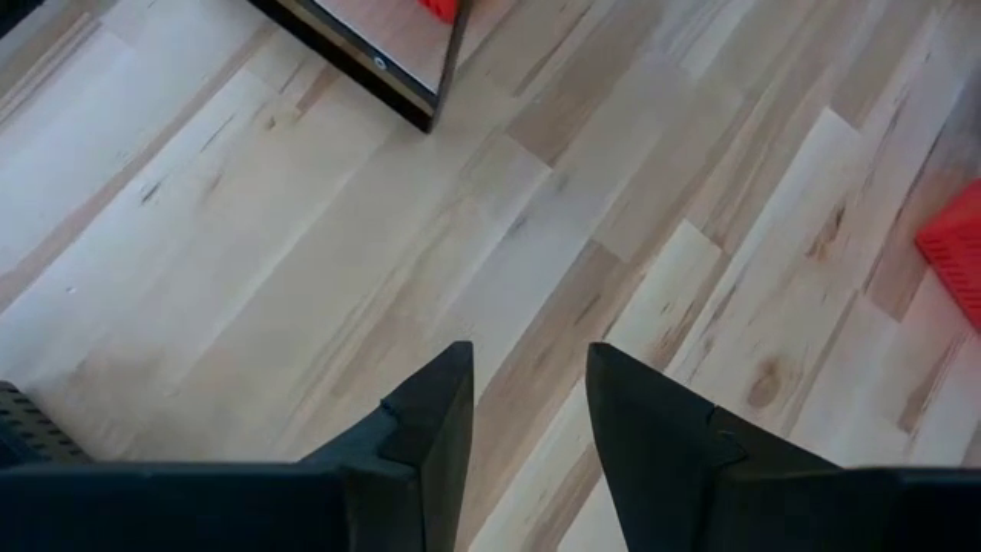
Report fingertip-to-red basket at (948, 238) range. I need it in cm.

38.3

